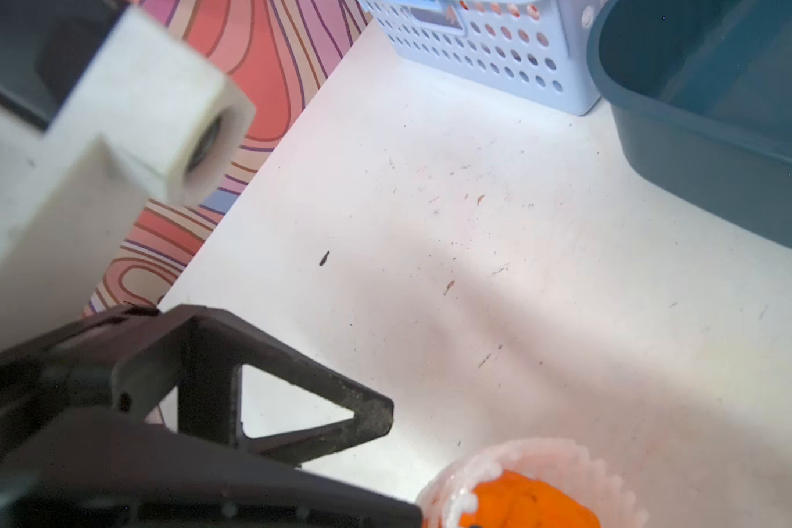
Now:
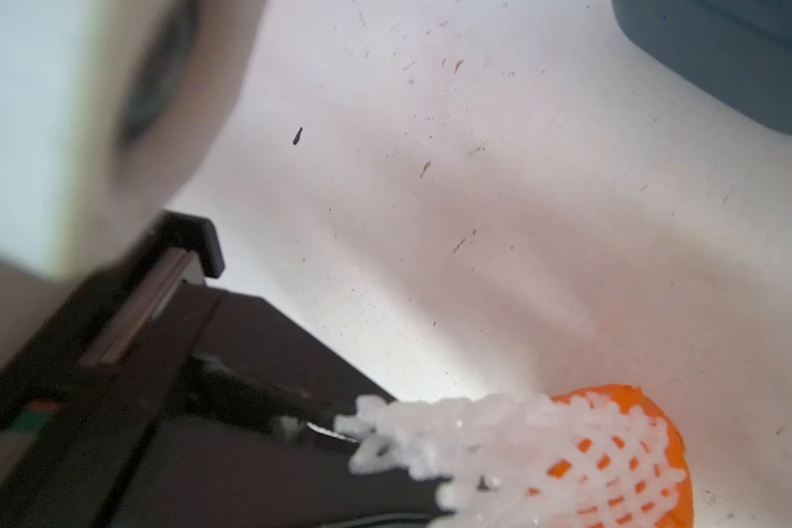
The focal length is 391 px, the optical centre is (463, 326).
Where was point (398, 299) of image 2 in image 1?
[418, 416]
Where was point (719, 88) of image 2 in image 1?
[736, 215]
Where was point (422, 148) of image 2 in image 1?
[446, 269]
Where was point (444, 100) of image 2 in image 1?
[467, 227]
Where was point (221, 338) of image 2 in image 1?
moved
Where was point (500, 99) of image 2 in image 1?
[521, 226]
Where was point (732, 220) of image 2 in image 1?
[772, 335]
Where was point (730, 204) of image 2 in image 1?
[767, 320]
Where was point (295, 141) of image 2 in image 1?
[321, 262]
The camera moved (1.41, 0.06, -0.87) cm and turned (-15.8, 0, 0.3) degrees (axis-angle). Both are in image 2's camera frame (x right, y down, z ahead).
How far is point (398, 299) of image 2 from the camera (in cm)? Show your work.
Same point in image 1: (418, 416)
Lens distortion: small
With the camera's turn undone = (418, 416) rotated by (15.8, 0, -0.3) degrees = (419, 307)
Disparity in x = 419 - 398 = 21 px
Pixels from centre = 419 - 463 = -44 px
Depth = (focal length * move right - pixels from centre * move ahead) / disparity = (391 * 1.41 - (-44) * (-0.87)) / 21 = (551.31 - 38.28) / 21 = 513.03 / 21 = 24.4 cm
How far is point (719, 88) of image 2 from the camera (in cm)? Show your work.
Same point in image 1: (736, 215)
Lens distortion: small, but non-square pixels can throw off triangulation
Estimated depth ~ 16.2 cm
